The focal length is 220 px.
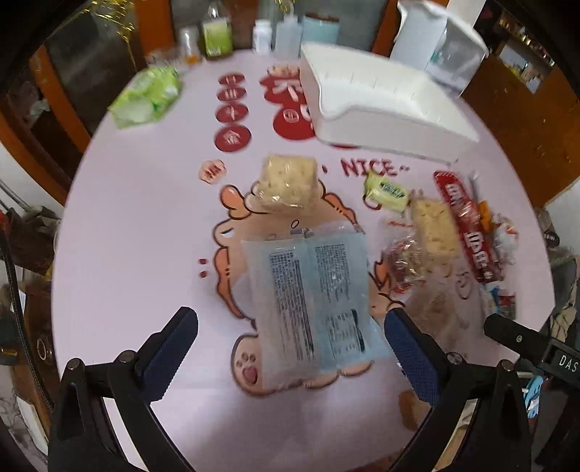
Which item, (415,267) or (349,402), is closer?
(349,402)

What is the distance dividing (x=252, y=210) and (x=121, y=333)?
0.739 ft

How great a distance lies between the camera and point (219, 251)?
246 millimetres

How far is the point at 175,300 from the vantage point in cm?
22.2

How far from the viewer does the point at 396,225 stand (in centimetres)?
28.1

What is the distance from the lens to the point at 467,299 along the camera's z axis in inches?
10.06

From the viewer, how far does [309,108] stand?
333mm

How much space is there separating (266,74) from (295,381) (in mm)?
549

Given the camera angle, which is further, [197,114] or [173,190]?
[197,114]

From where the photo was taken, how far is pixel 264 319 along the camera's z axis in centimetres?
20.6

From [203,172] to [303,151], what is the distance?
14.5 cm

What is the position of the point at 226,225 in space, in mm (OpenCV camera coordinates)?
(-73, -24, 257)

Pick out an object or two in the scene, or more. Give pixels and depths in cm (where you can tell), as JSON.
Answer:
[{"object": "empty white tray", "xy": [384, 109]}, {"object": "small green candy", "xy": [386, 189], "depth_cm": 28.0}, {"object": "green wipes pack", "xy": [146, 96], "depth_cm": 27.8}, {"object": "rice cracker pack", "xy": [288, 181], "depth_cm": 25.5}, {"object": "white dispenser", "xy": [438, 40]}, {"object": "pale blue packet", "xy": [315, 301], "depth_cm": 21.0}]

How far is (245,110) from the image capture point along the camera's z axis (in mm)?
330

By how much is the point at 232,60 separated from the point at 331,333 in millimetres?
615

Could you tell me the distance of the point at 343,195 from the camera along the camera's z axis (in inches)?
11.30

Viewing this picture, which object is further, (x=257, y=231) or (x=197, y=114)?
(x=197, y=114)

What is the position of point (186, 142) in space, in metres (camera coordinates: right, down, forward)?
(-0.159, -0.162, 0.296)
